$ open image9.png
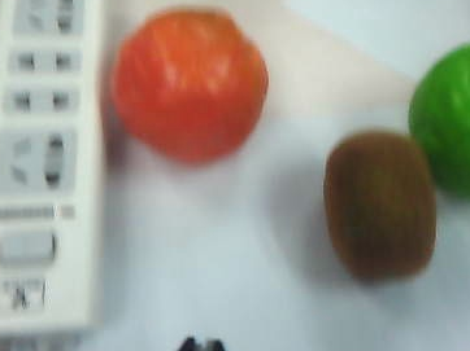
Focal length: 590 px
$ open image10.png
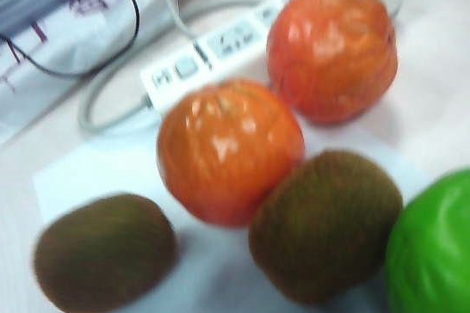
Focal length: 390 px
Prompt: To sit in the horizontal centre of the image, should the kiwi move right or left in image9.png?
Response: left

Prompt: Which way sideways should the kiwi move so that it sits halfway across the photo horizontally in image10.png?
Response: left

